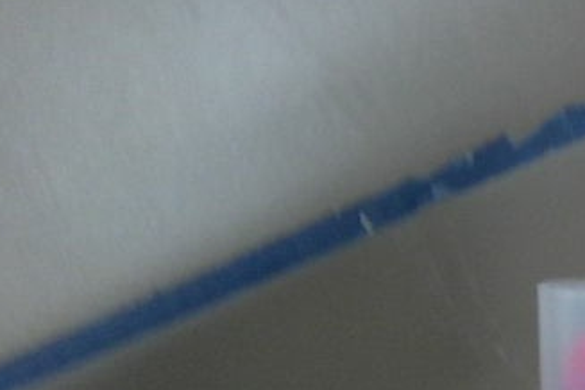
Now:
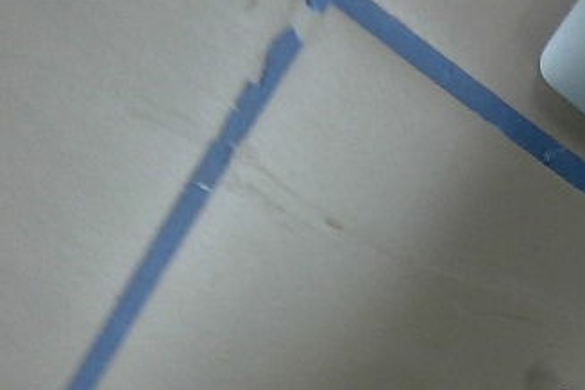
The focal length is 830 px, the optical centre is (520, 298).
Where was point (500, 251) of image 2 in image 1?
out of view
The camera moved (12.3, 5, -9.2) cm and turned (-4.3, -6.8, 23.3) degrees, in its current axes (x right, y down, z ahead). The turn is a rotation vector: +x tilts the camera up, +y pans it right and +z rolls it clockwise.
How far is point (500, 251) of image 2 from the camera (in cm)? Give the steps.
In image 1: out of view, so can't triangulate
Depth ≈ 33.4 cm
